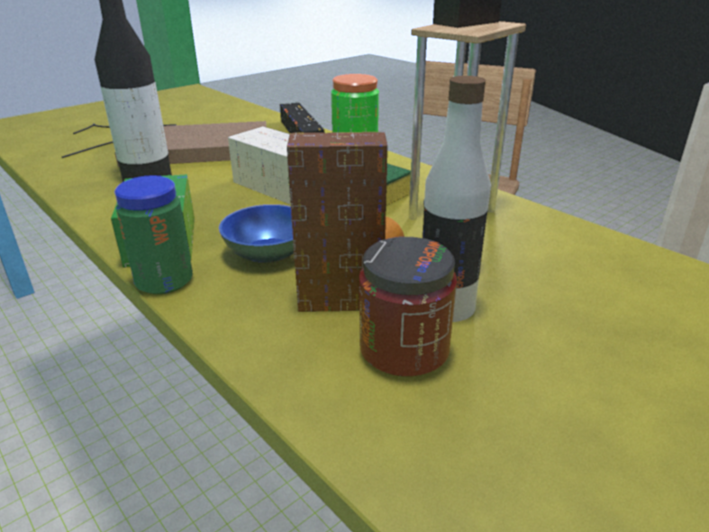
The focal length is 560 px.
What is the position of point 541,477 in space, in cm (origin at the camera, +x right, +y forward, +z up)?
(13.5, 40.4, -15.2)

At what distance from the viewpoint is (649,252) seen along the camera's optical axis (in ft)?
2.248

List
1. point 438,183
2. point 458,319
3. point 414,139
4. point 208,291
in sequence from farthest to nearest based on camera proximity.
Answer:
1. point 414,139
2. point 208,291
3. point 458,319
4. point 438,183

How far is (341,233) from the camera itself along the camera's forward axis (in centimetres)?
53.4

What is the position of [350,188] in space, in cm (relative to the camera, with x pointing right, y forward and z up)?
(-0.3, 51.1, 7.0)

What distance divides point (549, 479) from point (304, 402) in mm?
198

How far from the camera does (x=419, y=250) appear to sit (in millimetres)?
484

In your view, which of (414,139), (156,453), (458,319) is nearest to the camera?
(458,319)

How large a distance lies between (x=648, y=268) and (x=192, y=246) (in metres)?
0.548

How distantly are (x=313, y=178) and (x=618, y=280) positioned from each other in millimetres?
369

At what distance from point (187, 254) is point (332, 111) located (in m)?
0.416

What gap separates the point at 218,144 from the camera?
37.82 inches

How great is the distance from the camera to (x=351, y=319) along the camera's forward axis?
0.569 metres

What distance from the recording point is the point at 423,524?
372 millimetres

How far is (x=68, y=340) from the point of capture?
78.93 inches

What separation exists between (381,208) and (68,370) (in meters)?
1.711

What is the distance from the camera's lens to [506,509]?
1.253ft

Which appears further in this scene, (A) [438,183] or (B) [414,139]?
(B) [414,139]

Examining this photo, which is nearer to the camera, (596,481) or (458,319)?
(596,481)

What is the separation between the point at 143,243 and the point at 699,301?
0.585 m

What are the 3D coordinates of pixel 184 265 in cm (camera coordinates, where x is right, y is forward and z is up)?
(-18.5, 60.9, 0.0)

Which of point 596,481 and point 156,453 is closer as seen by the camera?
point 596,481

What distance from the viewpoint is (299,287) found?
1.852ft
